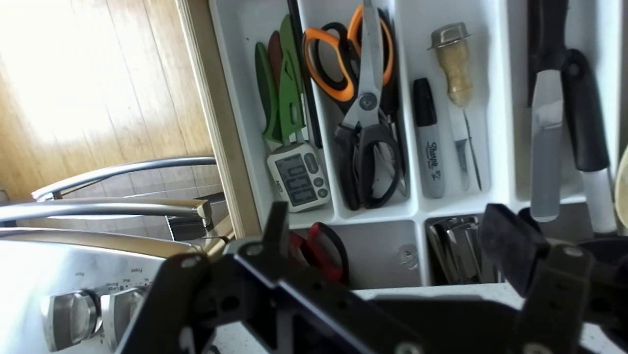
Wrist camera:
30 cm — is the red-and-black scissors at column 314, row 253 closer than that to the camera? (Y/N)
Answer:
N
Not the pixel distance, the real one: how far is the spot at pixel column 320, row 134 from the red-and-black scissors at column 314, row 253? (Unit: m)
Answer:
Roughly 0.146 m
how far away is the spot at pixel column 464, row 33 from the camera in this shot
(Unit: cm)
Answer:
Roughly 37.1 cm
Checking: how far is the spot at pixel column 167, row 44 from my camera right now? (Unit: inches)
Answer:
Roughly 50.0 in
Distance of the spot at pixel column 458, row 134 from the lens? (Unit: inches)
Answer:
Roughly 16.3 in
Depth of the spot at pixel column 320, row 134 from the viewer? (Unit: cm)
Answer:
Roughly 43.3 cm
